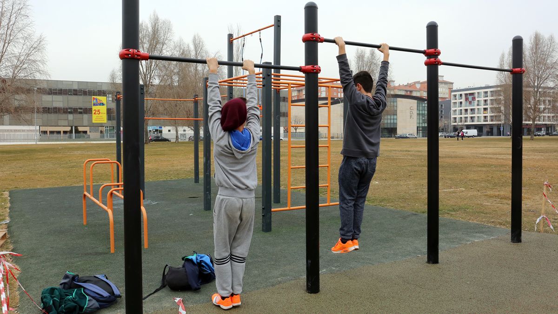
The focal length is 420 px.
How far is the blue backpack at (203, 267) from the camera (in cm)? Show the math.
Edge pixels: (193, 251), (214, 278)
True size ≈ 29.6 cm
Apparent size = √((214 − 193)² + (278 − 251)²) = 34 px
Distance from the camera = focal length × true size ÷ apparent size = 420 × 29.6 ÷ 34 = 365.6 cm
